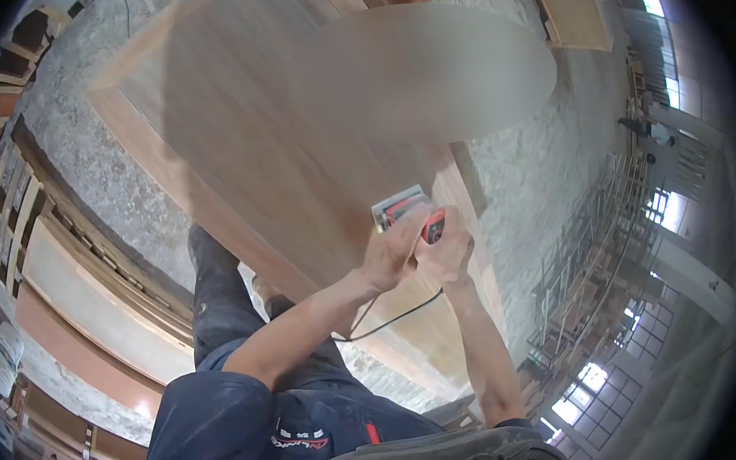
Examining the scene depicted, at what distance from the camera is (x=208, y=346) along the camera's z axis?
399 millimetres

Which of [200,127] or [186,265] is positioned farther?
[186,265]

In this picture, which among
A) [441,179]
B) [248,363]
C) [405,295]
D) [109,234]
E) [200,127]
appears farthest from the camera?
[109,234]

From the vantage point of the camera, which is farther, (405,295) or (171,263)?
(171,263)

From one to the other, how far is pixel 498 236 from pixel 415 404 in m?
1.877

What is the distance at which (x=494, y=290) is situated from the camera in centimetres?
86.0

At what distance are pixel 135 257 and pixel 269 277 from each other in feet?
3.107

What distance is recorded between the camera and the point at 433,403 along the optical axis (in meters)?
2.631

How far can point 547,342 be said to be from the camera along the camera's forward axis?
4293 mm

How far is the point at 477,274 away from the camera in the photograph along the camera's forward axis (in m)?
0.769

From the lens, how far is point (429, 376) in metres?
0.879

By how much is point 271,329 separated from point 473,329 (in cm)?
30.2

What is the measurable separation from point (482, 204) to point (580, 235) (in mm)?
2913

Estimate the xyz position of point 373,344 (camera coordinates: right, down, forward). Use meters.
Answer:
(0.017, 0.293, 0.637)

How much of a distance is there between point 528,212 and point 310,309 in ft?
7.710

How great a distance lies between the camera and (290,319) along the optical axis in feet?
1.102

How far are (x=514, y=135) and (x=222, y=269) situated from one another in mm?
2000

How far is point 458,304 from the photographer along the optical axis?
0.395 meters

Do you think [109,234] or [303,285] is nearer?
[303,285]

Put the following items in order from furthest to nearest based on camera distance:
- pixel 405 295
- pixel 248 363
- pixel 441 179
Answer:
pixel 405 295 > pixel 441 179 > pixel 248 363

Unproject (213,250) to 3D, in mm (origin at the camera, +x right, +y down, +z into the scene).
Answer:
(-383, 47, 581)

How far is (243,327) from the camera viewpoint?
45.8 cm

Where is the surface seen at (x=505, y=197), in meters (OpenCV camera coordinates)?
(1.056, -0.261, 1.845)
